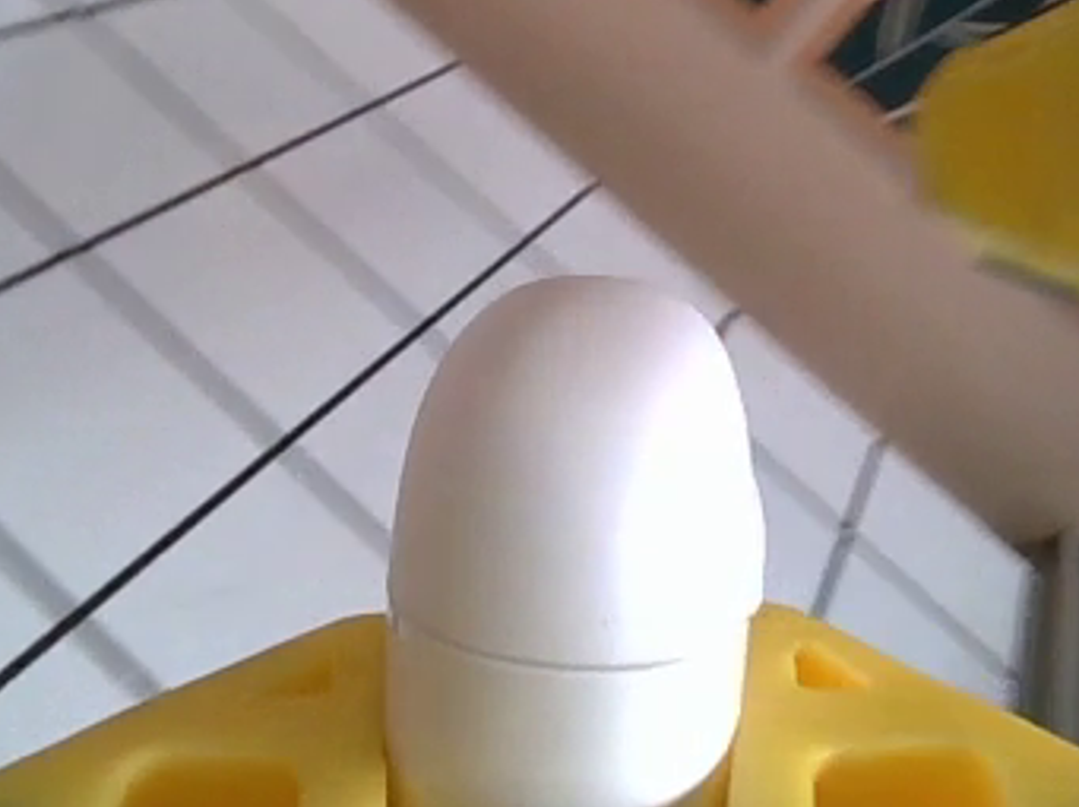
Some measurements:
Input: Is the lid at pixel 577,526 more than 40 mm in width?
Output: no
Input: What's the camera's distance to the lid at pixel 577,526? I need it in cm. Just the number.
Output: 6.4
